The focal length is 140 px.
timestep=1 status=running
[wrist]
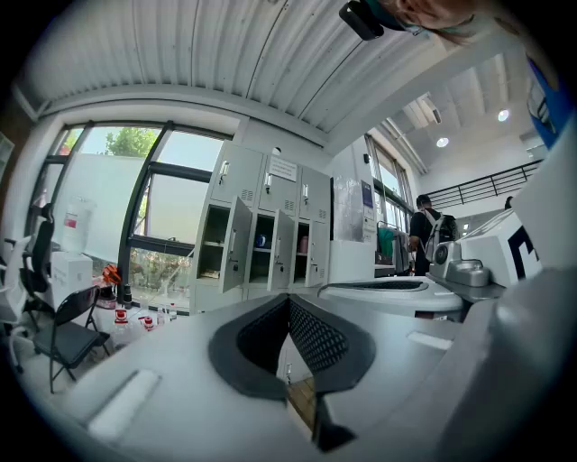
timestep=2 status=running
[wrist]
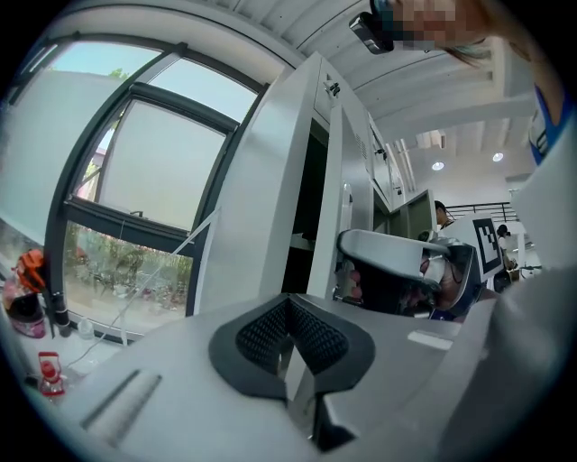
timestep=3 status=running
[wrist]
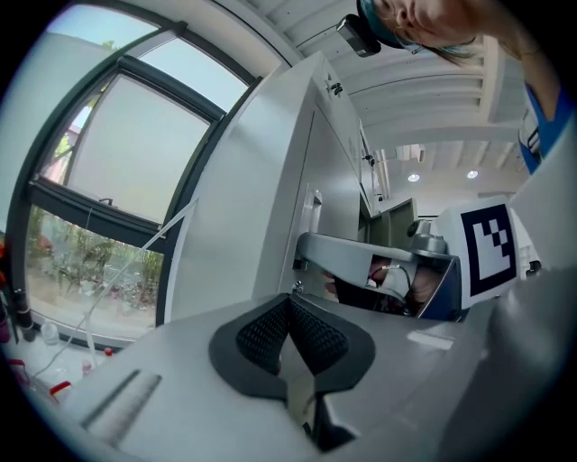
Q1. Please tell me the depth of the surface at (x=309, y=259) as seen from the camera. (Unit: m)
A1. 0.13 meters

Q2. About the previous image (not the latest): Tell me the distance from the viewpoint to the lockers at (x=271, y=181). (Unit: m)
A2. 0.19 meters

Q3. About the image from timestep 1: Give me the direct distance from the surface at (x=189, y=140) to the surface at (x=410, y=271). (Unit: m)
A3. 4.40 meters

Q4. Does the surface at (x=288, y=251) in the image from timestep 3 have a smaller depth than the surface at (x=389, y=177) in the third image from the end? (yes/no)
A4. yes

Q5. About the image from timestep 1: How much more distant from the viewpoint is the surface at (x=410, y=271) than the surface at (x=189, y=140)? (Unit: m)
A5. 0.75 meters

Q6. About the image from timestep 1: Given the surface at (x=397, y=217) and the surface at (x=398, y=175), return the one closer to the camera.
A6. the surface at (x=397, y=217)

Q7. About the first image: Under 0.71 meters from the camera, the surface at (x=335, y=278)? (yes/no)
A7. no

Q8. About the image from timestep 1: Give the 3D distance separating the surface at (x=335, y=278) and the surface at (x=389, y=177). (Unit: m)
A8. 4.40 meters

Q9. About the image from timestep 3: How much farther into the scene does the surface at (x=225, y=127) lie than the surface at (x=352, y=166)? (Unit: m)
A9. 0.37 meters

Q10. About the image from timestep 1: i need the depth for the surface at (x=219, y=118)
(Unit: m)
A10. 1.31 meters

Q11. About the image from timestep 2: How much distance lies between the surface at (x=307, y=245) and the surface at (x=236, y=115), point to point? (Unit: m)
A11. 1.26 meters

